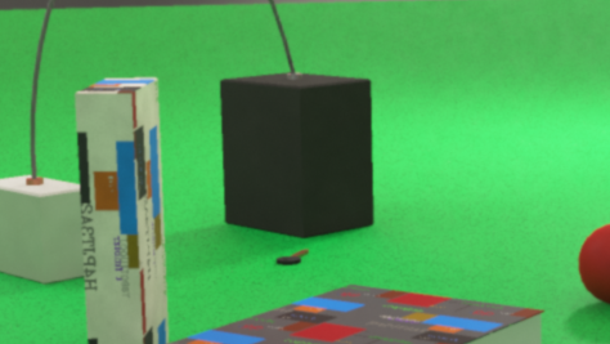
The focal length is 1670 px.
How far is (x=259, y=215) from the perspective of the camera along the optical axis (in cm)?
161.7

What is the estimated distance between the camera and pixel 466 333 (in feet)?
3.558

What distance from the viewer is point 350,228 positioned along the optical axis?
5.277 ft

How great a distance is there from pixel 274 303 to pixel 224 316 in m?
0.054

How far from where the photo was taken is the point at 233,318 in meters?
1.264

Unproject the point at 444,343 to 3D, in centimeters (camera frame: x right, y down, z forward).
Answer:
(8.9, 10.9, 106.0)

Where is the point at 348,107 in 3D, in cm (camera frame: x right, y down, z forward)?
(4.1, -6.1, 159.0)

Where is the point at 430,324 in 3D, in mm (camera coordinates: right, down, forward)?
(84, 101, 1111)

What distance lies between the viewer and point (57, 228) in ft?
4.604

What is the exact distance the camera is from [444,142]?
221.2 cm

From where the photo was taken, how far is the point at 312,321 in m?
1.128

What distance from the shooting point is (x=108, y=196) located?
42.88 inches

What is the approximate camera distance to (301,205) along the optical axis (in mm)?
1566
